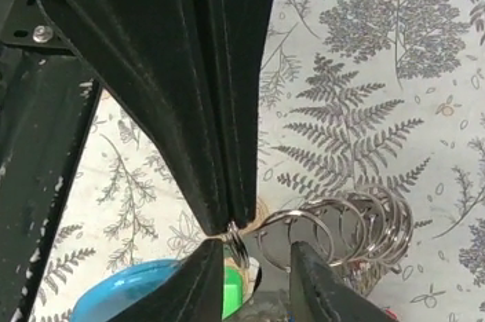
From the viewpoint of this photo, the cloth at (x=481, y=43) is 15 inches away.
The cloth at (x=481, y=43) is positioned to the gripper's right.
